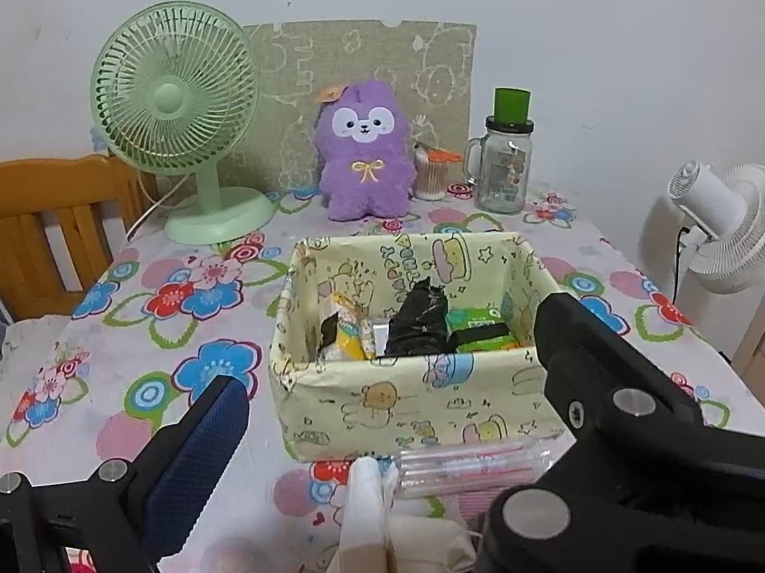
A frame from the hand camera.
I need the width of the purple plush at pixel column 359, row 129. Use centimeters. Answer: 12.2 cm.
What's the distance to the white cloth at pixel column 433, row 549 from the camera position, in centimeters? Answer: 19.1 cm.
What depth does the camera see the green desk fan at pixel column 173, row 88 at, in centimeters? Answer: 38.6 cm.
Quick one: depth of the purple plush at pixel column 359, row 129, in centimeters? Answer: 58.7 cm.
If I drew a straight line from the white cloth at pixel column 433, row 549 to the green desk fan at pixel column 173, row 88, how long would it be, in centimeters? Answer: 47.9 cm.
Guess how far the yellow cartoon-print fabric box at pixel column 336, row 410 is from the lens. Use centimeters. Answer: 23.2 cm.
